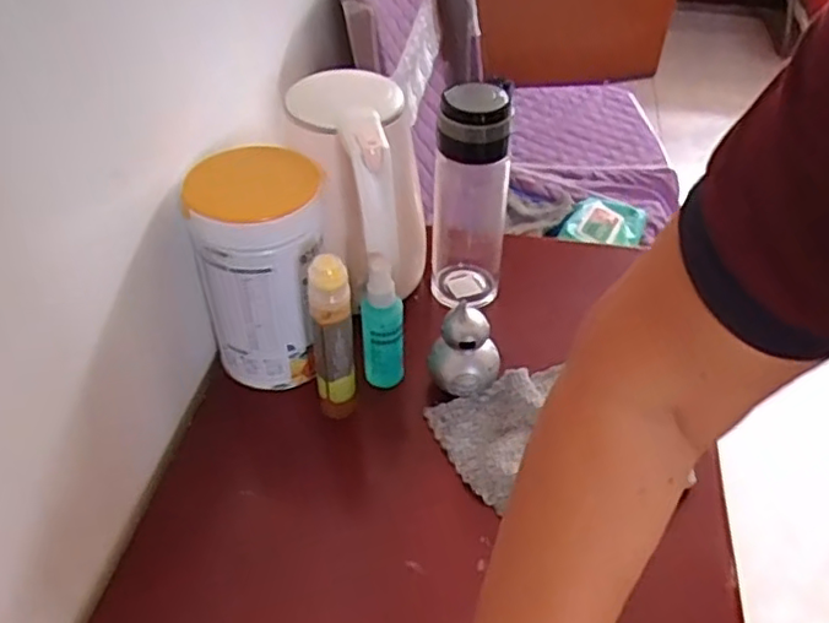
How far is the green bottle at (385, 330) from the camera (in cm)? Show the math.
Opposite edges: (380, 254), (382, 389)
True size ≈ 11.5 cm
Size in the image = √((382 - 380)² + (389 - 254)²) = 135 px
Focal length ≈ 740 px
Distance = focal length × true size / size in the image = 740 × 11.5 / 135 = 63.0 cm
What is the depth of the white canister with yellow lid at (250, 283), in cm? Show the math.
Opposite edges: (250, 144), (250, 388)
True size ≈ 20.8 cm
Size in the image = 388 - 144 = 244 px
Distance = focal length × true size / size in the image = 740 × 20.8 / 244 = 63.1 cm
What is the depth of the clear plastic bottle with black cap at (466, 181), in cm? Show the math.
Opposite edges: (481, 82), (472, 306)
True size ≈ 21.2 cm
Size in the image = √((481 - 472)² + (306 - 82)²) = 224 px
Distance = focal length × true size / size in the image = 740 × 21.2 / 224 = 70.0 cm
